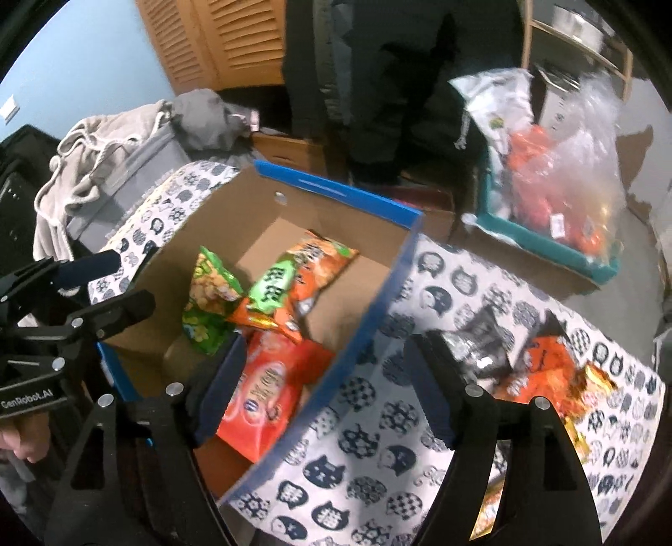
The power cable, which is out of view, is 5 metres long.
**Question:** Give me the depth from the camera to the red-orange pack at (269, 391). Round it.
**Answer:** 9 in

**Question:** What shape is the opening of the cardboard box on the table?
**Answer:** Rectangular

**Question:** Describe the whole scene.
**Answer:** Black gripper arms reach over a table covered with a cat-patterned cloth. An open box holding colourful snack packs sits on the cloth, with more packs lying to its right. Behind the table are hanging dark clothes, a louvred wooden door and a teal bin filled with plastic bags.

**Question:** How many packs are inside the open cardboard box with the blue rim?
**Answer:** There are three packs inside the box.

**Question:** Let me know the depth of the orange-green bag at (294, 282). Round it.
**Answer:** 11 in

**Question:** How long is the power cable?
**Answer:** The power cable is 5 metres long.

